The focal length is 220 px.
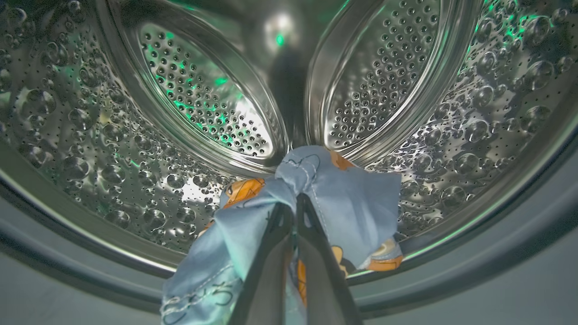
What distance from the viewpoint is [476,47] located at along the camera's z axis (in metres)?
0.24
